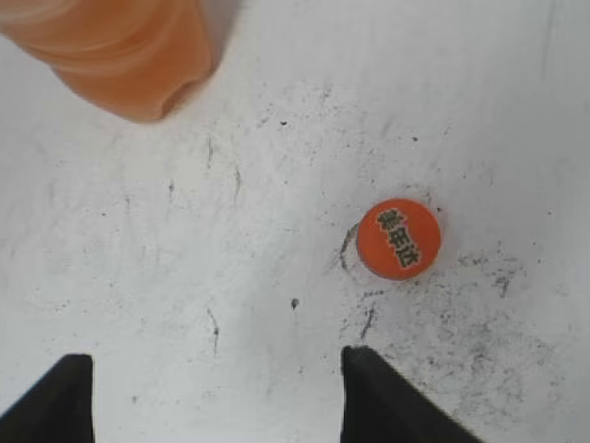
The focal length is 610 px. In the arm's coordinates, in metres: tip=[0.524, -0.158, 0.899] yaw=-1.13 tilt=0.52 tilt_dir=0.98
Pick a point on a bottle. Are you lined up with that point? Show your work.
Bottle: pixel (128, 55)
Going straight down, the gripper lands at: (298, 343)
Gap right in the image ≈ -0.036 m
Gap up in the image ≈ 0.088 m
Image right, in the arm's axes = (cos(yaw), sin(yaw)) = (cos(-1.13), sin(-1.13)) = (0.427, -0.904)
Image up, in the arm's axes = (-sin(yaw), cos(yaw)) = (0.904, 0.427)
Move = gap right × image right + gap up × image up = -0.036 × (0.427, -0.904) + 0.088 × (0.904, 0.427) = (0.064, 0.070) m
New position = tip + move = (0.524, -0.158) + (0.064, 0.070) = (0.588, -0.088) m
Distance to move = √(0.064² + 0.070²) = 0.095 m
Lined up (within 0.02 m)? 0.095 ≥ 0.02, so no
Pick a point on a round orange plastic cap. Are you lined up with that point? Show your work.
Round orange plastic cap: pixel (400, 238)
Going straight down, the gripper lands at: (298, 343)
Gap right in the image ≈ 0.038 m
Gap up in the image ≈ 0.039 m
Image right, in the arm's axes = (cos(yaw), sin(yaw)) = (cos(-1.13), sin(-1.13)) = (0.427, -0.904)
Image up, in the arm's axes = (-sin(yaw), cos(yaw)) = (0.904, 0.427)
Move = gap right × image right + gap up × image up = 0.038 × (0.427, -0.904) + 0.039 × (0.904, 0.427) = (0.051, -0.018) m
New position = tip + move = (0.524, -0.158) + (0.051, -0.018) = (0.575, -0.176) m
Distance to move = √(0.051² + (-0.018)²) = 0.054 m
Lined up (within 0.02 m)? 0.054 ≥ 0.02, so no
